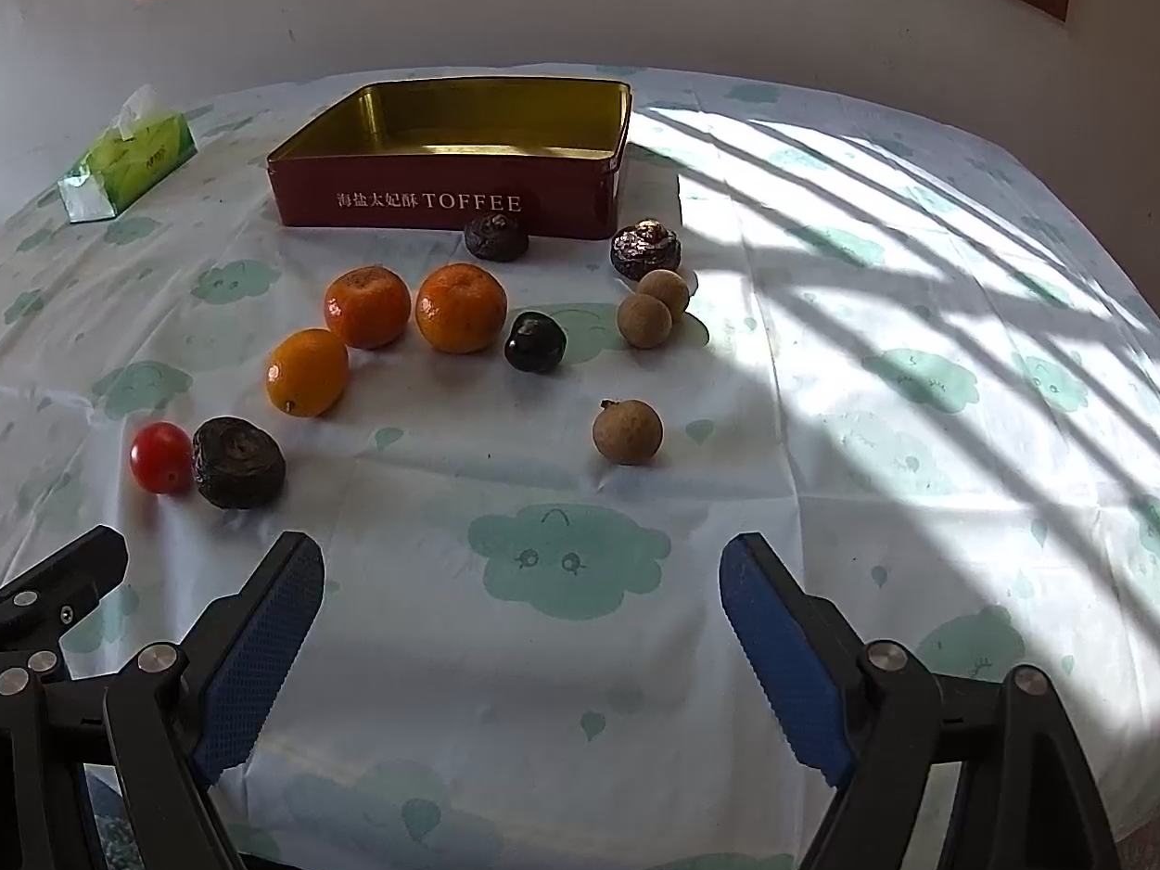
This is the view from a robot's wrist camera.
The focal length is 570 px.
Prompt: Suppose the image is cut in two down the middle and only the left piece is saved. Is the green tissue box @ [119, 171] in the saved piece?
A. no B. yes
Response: B

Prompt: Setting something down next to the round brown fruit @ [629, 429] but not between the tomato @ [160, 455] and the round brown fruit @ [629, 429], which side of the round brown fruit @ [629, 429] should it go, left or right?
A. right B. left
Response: A

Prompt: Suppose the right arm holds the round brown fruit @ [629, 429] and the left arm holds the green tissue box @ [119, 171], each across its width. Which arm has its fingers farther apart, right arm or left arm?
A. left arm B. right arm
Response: A

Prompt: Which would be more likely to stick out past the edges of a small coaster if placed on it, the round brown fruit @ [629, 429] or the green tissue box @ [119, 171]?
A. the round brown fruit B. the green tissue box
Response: B

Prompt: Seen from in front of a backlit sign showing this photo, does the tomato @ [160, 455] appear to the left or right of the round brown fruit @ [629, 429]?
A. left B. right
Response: A

